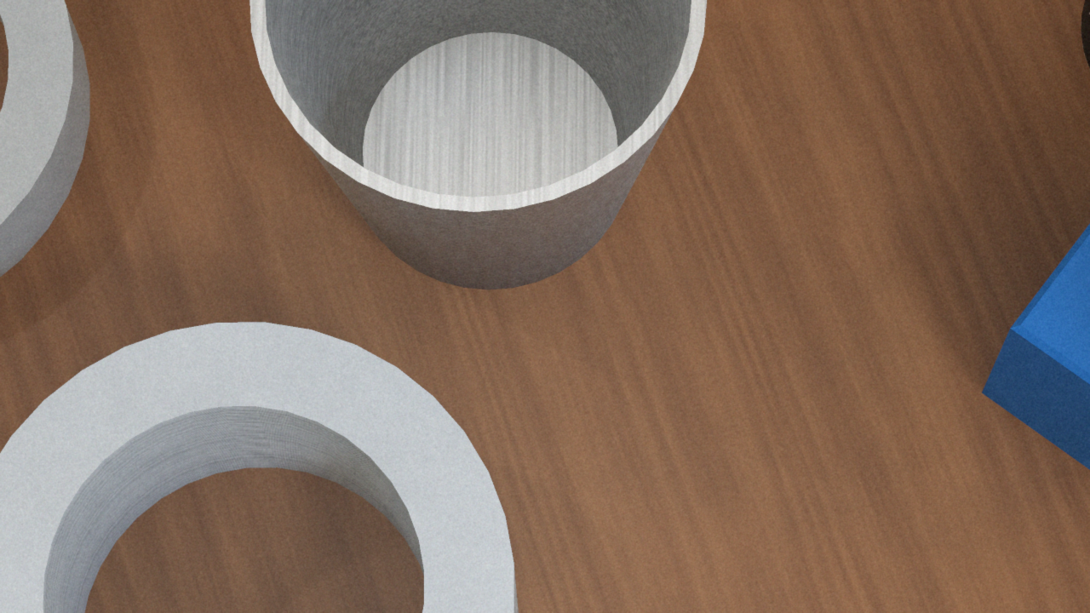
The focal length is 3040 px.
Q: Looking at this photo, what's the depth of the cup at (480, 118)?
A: 0.681m.
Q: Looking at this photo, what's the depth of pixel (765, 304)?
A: 0.671m.
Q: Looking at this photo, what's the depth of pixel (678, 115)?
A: 0.686m.
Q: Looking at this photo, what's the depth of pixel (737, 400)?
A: 0.665m.
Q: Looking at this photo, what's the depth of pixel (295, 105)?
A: 0.592m.
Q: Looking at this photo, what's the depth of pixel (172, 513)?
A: 0.658m.
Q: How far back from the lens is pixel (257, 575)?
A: 0.654m.
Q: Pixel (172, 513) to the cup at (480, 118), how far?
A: 0.112m.
